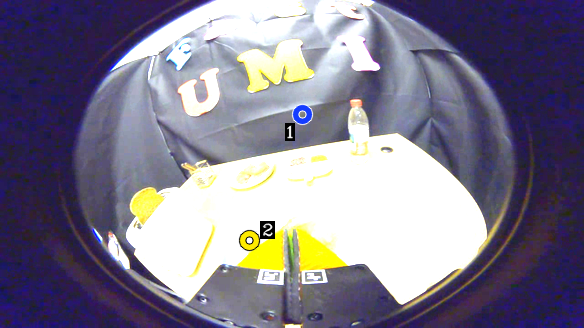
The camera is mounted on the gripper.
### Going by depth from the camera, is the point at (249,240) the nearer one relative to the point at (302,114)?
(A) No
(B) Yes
(B) Yes

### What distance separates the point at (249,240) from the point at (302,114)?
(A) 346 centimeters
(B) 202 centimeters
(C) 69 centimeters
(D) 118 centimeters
(C) 69 centimeters

